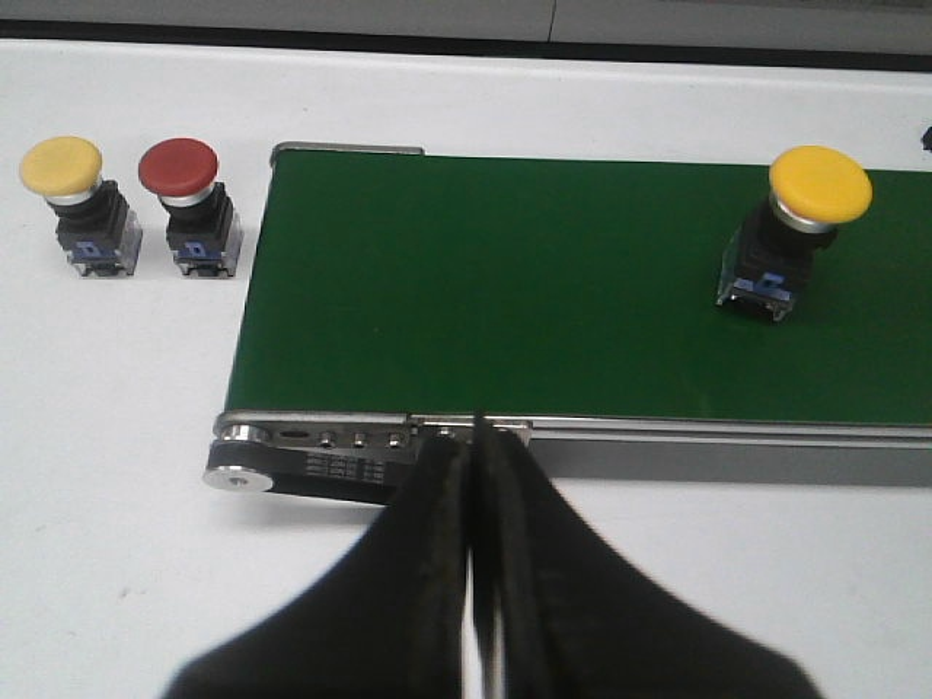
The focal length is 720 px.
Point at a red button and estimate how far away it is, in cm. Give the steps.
Location: (179, 166)
Edge pixels: (139, 167), (217, 167)
Size in the image = 217 - 139 = 78 px
Physical size: about 3.7 cm
Depth = focal length * physical size / size in the image = 720 * 3.7 / 78 = 34.2 cm
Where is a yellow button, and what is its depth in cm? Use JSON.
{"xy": [63, 166], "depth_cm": 35.6}
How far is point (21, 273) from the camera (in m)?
0.410
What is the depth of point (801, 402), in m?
0.311
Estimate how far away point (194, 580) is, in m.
0.327
